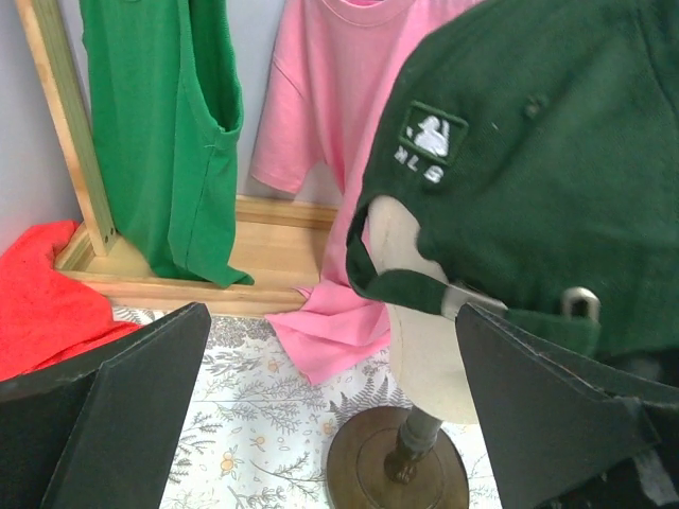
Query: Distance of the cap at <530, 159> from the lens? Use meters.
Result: 0.129m.
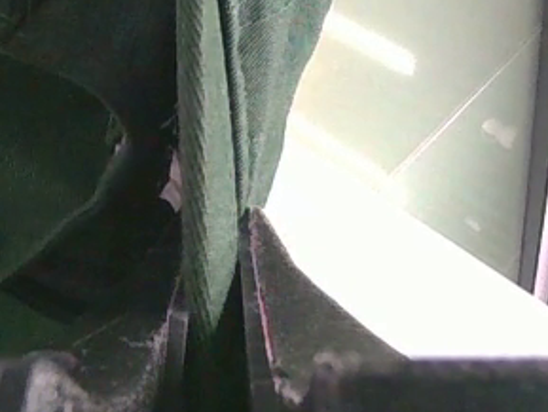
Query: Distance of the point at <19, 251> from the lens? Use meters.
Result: 0.157m.
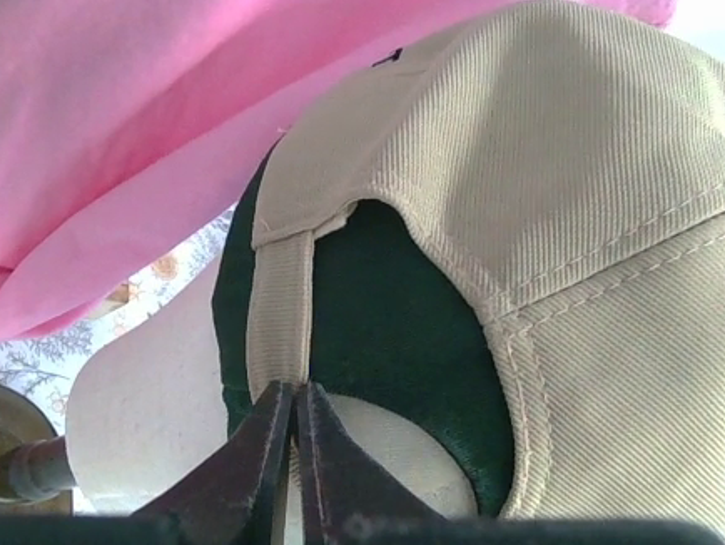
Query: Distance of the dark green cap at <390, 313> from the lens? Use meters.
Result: 0.147m.
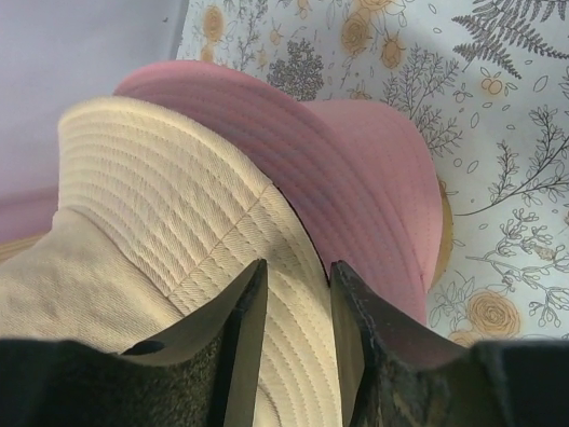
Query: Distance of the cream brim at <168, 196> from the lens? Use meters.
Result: 0.166m.
